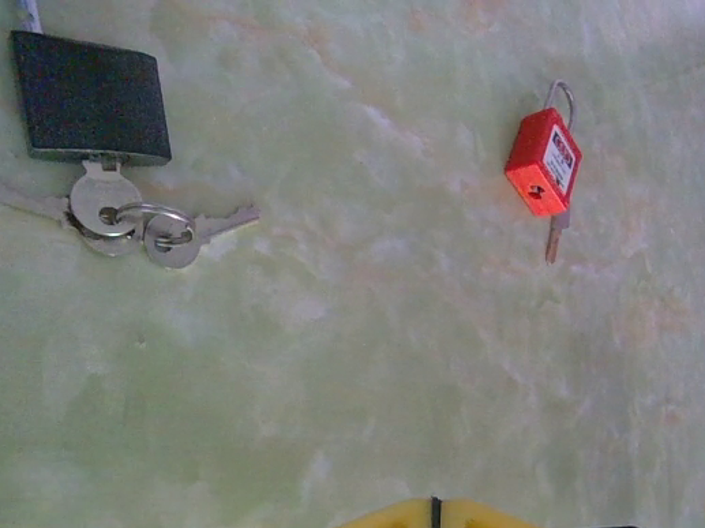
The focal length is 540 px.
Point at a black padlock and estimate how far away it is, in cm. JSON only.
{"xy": [93, 103], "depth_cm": 13.3}
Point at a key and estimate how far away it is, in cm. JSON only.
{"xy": [559, 224], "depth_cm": 33.3}
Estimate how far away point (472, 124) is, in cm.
27.2
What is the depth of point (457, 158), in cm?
26.1
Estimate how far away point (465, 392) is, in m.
0.26
